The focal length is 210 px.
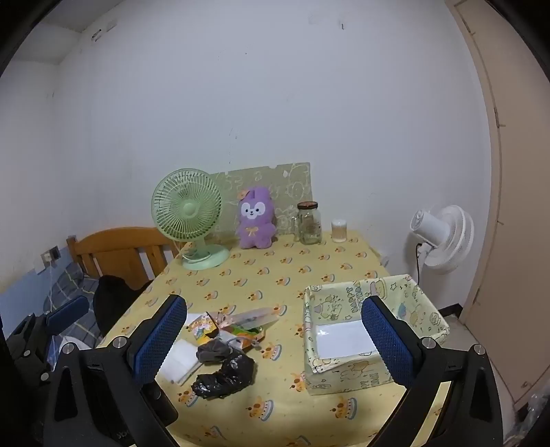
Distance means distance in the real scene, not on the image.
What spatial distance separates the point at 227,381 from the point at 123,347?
0.827ft

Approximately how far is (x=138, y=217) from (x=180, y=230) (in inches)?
18.99

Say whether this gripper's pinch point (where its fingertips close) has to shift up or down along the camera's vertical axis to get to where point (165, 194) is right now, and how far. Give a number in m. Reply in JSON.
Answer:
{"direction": "up", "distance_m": 0.152}

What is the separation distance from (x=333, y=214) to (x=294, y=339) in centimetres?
57.9

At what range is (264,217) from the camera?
0.742 m

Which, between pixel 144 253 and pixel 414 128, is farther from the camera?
pixel 144 253

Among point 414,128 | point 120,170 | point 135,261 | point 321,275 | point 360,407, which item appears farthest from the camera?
point 135,261

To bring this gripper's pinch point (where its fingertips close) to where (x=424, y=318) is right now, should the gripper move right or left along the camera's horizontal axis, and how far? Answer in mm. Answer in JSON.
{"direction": "right", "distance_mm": 227}

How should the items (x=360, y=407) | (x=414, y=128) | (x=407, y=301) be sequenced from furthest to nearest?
(x=414, y=128), (x=407, y=301), (x=360, y=407)

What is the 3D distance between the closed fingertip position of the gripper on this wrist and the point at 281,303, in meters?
0.352

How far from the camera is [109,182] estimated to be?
0.800m

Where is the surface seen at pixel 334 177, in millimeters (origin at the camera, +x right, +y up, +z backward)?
(233, 228, -770)

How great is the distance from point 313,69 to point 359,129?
0.981ft

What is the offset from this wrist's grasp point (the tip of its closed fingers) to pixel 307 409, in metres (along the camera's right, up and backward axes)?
(0.045, -0.201, -0.089)

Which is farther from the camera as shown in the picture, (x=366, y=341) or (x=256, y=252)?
(x=256, y=252)

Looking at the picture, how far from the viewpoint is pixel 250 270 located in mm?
620

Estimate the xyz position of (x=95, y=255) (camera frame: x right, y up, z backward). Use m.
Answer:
(-1.071, -0.115, -0.936)

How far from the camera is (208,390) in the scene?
0.765 ft

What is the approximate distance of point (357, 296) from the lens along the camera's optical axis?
334 millimetres

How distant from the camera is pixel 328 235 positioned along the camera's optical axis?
0.796 metres

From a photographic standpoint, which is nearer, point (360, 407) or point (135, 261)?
point (360, 407)

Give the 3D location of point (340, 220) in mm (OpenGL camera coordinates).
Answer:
(236, 56, -721)

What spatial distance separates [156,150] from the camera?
0.750m

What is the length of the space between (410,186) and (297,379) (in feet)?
2.806

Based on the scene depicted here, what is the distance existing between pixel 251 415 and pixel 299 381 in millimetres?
92

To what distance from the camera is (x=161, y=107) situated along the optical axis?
683mm

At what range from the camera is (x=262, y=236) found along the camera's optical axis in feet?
2.434
